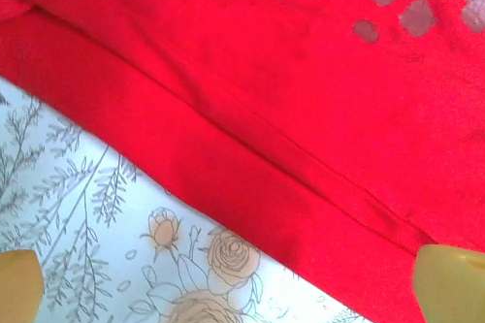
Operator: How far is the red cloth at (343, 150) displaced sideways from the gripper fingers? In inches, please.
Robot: 2.3 inches to the right
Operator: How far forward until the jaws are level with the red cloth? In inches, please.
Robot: 3.6 inches
